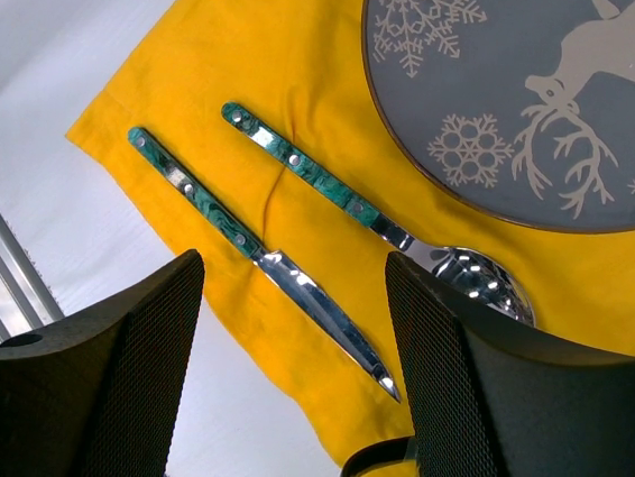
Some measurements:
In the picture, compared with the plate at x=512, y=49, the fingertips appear lower.
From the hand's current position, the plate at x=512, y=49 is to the right.
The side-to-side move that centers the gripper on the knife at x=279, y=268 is 1.0 cm to the left.
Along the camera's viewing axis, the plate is 23.1 cm out.
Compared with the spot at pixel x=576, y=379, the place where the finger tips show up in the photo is higher.
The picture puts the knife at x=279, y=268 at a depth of 26.6 cm.
